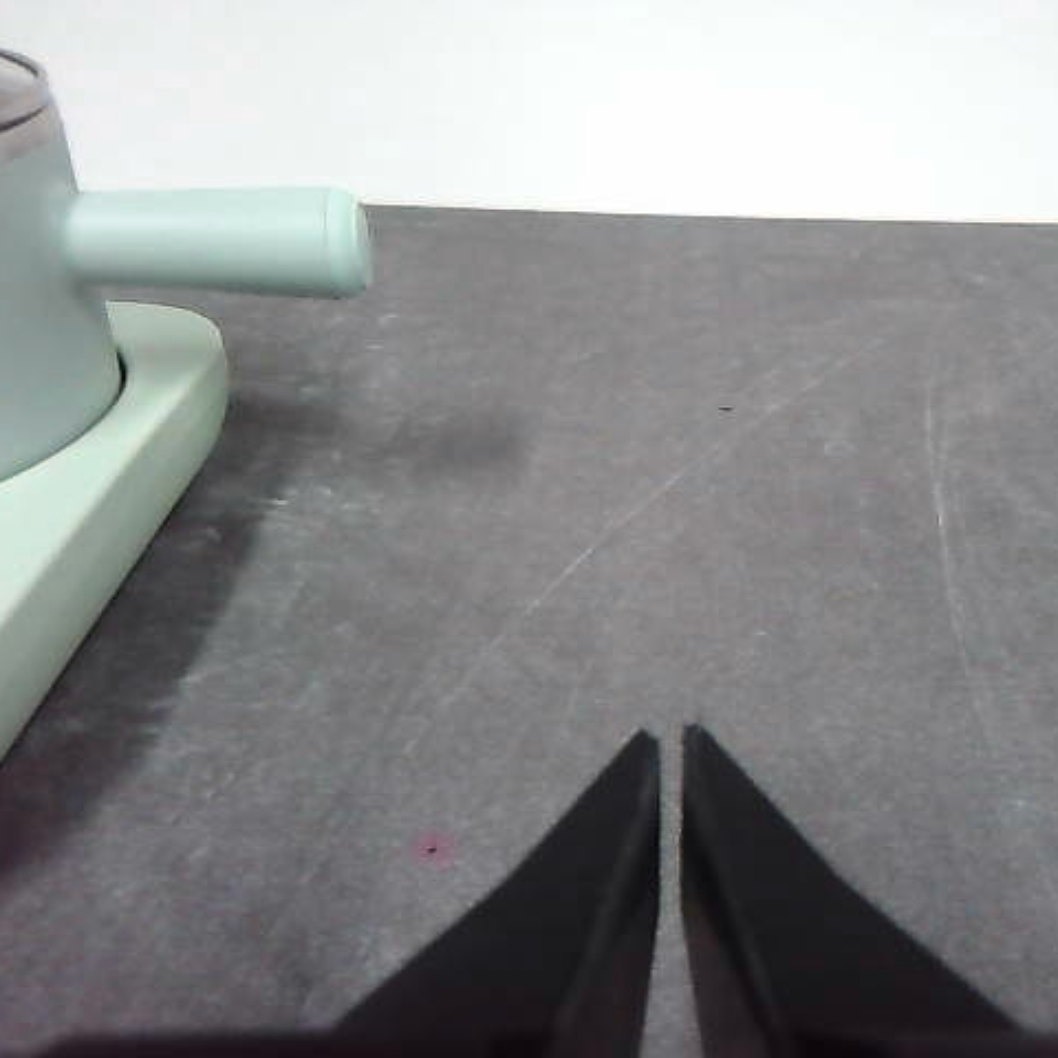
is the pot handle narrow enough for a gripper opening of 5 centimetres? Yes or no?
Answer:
Yes.
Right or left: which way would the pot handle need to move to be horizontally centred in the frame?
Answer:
Right.
